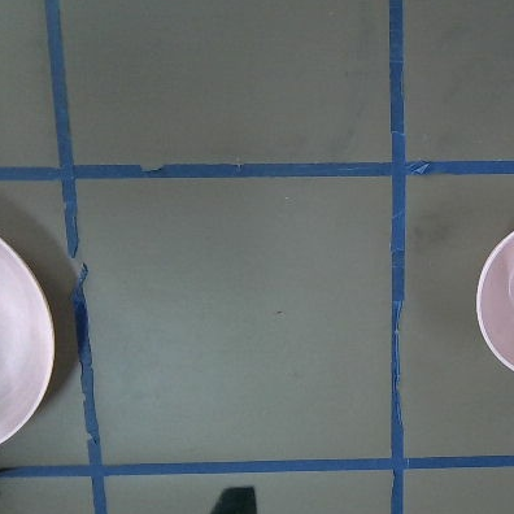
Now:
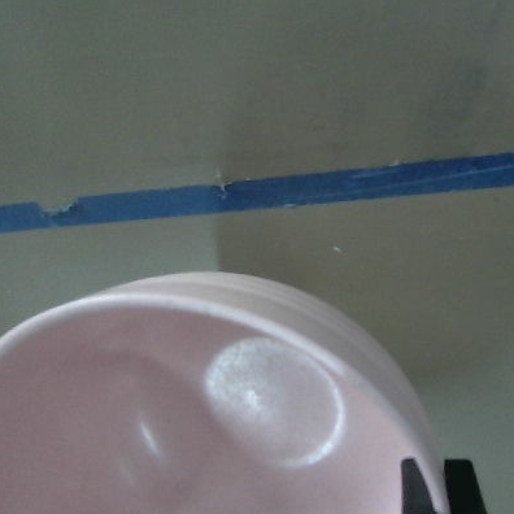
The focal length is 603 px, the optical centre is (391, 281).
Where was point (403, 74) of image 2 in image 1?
[323, 128]
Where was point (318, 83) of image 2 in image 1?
[289, 127]
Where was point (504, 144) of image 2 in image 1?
[359, 159]
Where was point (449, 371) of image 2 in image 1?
[330, 259]
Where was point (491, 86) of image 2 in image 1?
[356, 136]
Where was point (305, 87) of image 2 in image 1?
[284, 128]
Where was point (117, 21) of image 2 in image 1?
[207, 92]
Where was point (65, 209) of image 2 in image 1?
[156, 169]
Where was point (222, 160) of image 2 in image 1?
[242, 154]
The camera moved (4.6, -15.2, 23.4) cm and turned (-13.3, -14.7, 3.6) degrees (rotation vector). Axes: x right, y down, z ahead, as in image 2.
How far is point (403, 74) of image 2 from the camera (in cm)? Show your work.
In image 1: (323, 128)
Lens distortion: small
Corrected for the turn = (323, 128) rotated by (13.3, 14.7, -3.6) degrees = (465, -34)
Shift in y = -34 - 74 = -108 px
Pixels from centre = -34 - 281 = -315 px
Depth = (focal length * move down - pixels from centre * move ahead) / shift = (603 * (-15.2) - (-315) * 23.4) / (-108) = (-9165.6 - (-7371)) / (-108) = -1794.6 / (-108) = 16.6 cm
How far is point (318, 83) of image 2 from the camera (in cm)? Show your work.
In image 1: (289, 127)
Lens distortion: small
Corrected for the turn = (289, 127) rotated by (13.3, 14.7, -3.6) degrees = (428, -29)
Shift in y = -29 - 83 = -112 px
Pixels from centre = -29 - 281 = -310 px
Depth = (focal length * move down - pixels from centre * move ahead) / shift = (603 * (-15.2) - (-310) * 23.4) / (-112) = (-9165.6 - (-7254)) / (-112) = -1911.6 / (-112) = 17.1 cm
